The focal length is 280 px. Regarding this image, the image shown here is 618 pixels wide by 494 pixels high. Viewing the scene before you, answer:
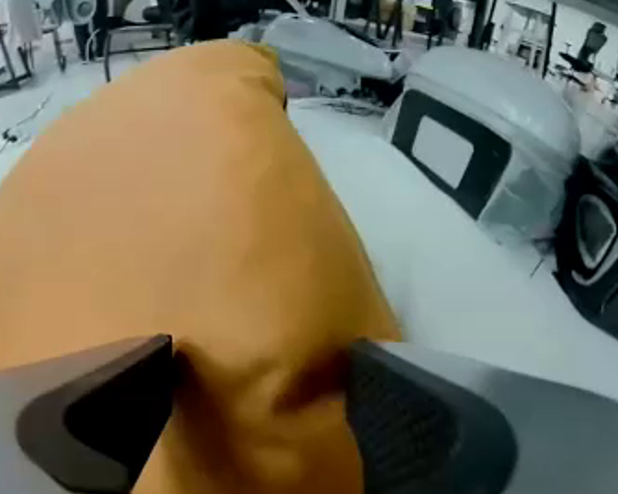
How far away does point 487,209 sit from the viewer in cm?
37.8

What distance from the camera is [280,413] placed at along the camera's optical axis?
8.7 cm

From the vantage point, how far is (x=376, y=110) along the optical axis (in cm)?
72.3

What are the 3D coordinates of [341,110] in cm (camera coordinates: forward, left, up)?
(70.4, -9.7, 36.6)

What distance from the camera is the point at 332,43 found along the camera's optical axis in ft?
2.17

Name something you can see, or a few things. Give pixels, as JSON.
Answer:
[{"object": "orange pillow", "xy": [178, 219]}]

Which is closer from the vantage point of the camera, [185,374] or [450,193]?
[185,374]

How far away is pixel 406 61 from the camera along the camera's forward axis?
2.651 ft

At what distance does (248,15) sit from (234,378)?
5.406 ft

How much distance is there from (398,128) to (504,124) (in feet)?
0.69

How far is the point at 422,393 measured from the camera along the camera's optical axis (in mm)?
61

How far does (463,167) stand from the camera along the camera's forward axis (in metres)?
0.39

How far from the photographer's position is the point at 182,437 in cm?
9.0

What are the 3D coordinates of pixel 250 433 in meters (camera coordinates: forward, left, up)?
(0.085, 0.017, -0.063)

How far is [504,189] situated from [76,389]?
1.482ft

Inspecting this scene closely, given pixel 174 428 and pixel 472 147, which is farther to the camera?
pixel 472 147

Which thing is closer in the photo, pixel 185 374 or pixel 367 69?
pixel 185 374

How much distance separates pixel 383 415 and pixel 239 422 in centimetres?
4.5
